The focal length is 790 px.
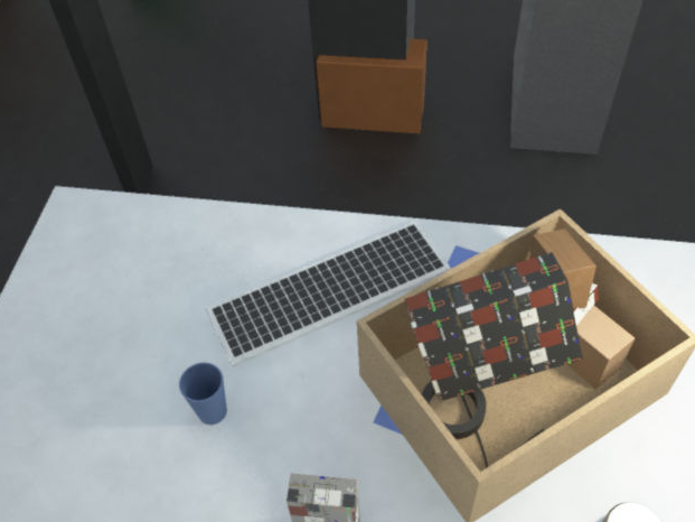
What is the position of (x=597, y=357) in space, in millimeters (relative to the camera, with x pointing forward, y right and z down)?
(1245, 390, 151)

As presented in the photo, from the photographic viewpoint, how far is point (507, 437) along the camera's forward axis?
125.5 centimetres

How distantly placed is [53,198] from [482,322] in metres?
0.98

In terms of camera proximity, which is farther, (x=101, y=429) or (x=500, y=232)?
(x=500, y=232)

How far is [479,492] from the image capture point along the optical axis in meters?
1.08

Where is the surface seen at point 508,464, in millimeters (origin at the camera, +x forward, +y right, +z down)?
(1058, 215, 271)

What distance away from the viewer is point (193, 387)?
126.5 centimetres

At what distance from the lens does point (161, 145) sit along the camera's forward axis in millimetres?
2820

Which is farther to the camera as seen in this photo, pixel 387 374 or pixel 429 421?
pixel 387 374

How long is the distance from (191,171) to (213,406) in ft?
5.36

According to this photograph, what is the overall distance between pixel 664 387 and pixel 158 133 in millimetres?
2110

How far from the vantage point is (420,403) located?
111.1cm

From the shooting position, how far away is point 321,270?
1.45 metres

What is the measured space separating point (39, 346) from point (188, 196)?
52.16 inches

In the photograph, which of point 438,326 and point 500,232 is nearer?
point 438,326

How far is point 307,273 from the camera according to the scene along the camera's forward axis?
4.742 feet

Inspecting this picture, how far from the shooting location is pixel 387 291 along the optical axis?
1.42m

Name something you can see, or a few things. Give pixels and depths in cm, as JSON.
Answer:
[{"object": "cup", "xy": [202, 388], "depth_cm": 128.4}, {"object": "box", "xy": [325, 509], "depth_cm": 105.1}, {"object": "keyboard", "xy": [325, 292], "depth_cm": 141.8}]
